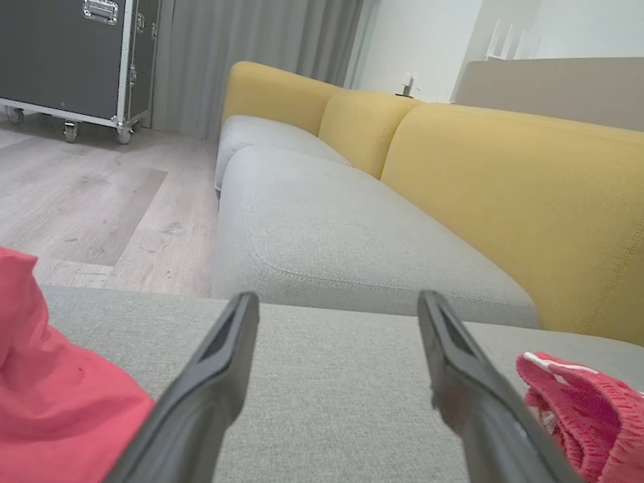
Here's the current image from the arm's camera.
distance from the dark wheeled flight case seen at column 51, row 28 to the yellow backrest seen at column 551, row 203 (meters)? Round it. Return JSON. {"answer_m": 2.4}
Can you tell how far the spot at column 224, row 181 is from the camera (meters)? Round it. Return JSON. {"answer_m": 1.3}
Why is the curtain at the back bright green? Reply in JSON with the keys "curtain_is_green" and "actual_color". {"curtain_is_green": false, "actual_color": "grey"}
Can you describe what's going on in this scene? A gripper's two dark fingers reach over a grey upholstered surface, with red fabric lying on either side. Beyond them, a long sofa with grey seats and a yellow back stretches away. Further back there are a pale wood-look floor, a grey curtain and a dark case on wheels.
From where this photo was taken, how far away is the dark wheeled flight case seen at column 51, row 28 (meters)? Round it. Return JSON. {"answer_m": 2.1}
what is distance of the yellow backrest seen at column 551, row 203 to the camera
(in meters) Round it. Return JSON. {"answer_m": 0.8}
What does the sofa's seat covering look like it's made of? It looks like woven fabric.
